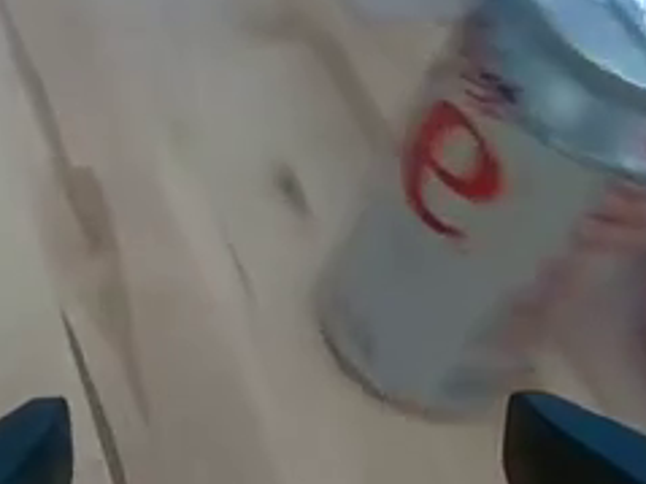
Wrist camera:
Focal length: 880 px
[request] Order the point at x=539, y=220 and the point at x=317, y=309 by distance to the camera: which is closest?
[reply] point at x=539, y=220
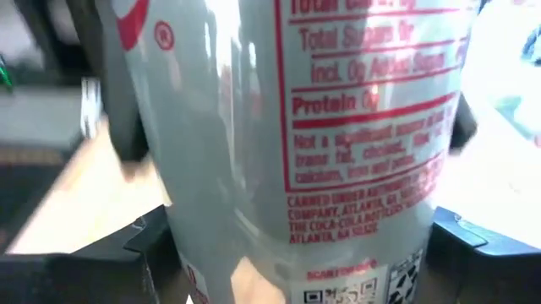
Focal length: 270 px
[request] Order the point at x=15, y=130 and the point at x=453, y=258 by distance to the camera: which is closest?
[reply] point at x=453, y=258
